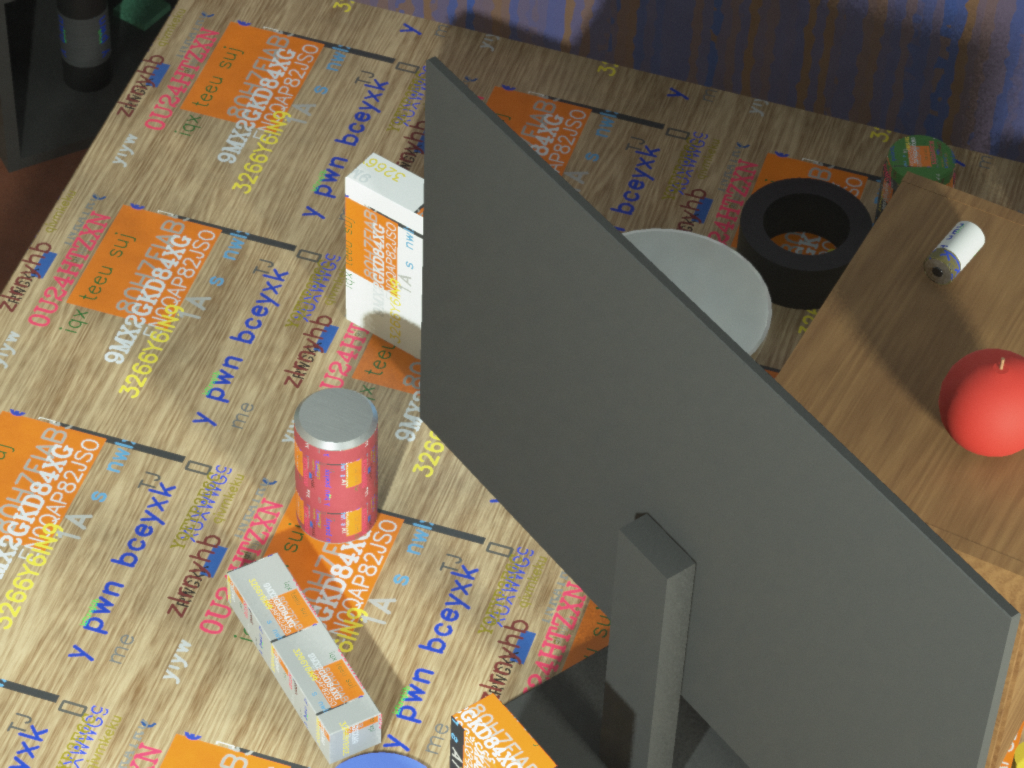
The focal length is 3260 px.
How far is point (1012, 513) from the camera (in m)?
2.344
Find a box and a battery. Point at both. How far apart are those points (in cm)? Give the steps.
Box: pixel (385, 251), depth ≈ 270.1 cm
Battery: pixel (954, 252), depth ≈ 248.7 cm
Difference across the image ≈ 44.2 cm
Depth difference = 270.1 − 248.7 = 21.4 cm
Straight-line distance = √(difference across the image² + depth difference²) = √(44.2² + 21.4²) = 49.1 cm
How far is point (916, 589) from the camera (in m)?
2.032
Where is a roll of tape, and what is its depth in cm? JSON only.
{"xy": [804, 215], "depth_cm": 287.1}
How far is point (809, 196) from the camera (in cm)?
285.3
